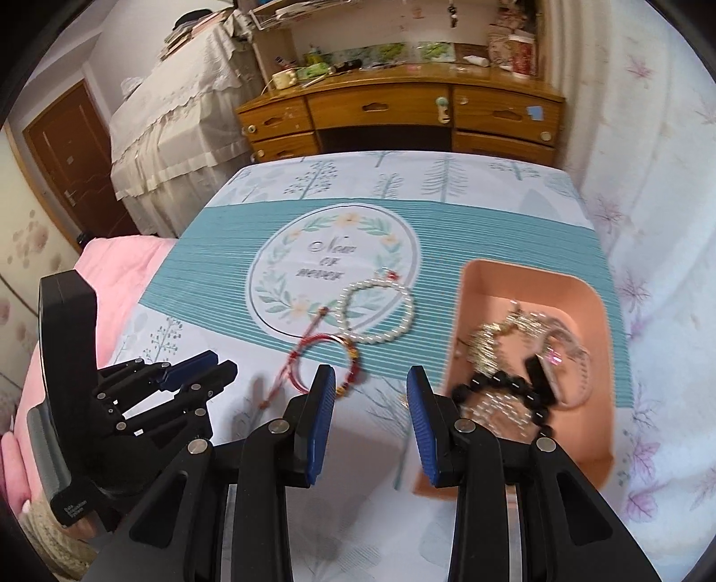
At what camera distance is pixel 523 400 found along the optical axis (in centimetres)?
17.4

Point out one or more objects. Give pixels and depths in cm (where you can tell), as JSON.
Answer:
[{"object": "pink tray", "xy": [600, 314], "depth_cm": 16.5}, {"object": "white pearl bracelet", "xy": [405, 323]}, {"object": "curtain", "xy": [649, 157]}, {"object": "red string bracelet", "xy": [354, 358]}]

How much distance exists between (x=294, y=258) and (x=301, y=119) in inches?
33.00

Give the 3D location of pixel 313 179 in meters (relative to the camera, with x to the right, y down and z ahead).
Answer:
(-0.093, -0.216, 0.418)

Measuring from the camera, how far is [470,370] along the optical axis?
0.666 ft

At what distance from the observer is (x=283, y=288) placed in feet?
0.960

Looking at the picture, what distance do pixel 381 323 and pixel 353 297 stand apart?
4.2 cm

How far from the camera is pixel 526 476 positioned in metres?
0.060

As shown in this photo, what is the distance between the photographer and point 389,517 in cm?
15.7

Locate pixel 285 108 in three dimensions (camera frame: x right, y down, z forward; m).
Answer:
(-0.314, -0.750, 0.791)

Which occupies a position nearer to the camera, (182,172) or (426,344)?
(426,344)

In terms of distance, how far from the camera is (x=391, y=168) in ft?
1.304

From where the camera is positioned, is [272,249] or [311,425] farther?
[272,249]

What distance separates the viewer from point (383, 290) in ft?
0.879

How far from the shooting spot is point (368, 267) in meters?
0.287

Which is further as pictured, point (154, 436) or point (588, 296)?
point (588, 296)

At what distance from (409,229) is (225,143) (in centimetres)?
114.4

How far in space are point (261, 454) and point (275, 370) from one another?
186 millimetres
